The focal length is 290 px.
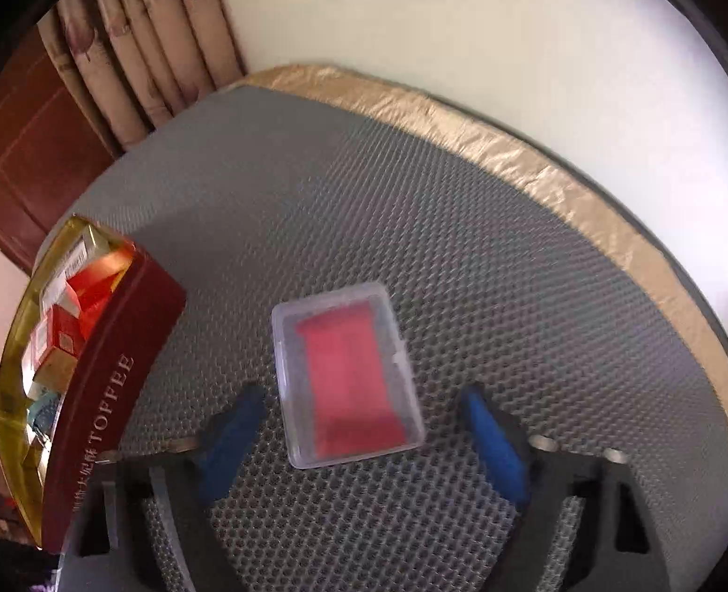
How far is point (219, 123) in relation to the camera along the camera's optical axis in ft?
0.921

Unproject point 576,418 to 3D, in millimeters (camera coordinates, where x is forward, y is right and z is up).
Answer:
(104, 106, -61)

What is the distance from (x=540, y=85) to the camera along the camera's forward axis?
19.1 cm

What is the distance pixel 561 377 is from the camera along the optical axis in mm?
116

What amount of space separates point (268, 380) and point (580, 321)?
0.170 meters

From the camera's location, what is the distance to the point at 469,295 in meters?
0.143

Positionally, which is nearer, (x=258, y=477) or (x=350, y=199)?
(x=258, y=477)

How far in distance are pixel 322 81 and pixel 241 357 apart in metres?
0.366

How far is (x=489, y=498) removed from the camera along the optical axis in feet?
0.308

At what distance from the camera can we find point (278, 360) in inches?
5.33

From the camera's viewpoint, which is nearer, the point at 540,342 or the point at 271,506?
the point at 271,506

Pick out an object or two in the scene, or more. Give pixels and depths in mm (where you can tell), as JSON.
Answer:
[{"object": "red insert", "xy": [348, 374]}, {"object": "grey honeycomb-textured table mat", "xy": [410, 223], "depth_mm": 170}]

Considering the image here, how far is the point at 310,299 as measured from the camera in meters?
0.150

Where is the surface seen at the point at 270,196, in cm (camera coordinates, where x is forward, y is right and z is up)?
(18.7, -6.6, 7.0)

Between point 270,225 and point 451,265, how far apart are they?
0.375ft

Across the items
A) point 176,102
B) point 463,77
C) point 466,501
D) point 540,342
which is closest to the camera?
point 466,501

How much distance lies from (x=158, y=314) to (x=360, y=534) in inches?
6.22

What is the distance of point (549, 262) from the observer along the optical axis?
148 millimetres
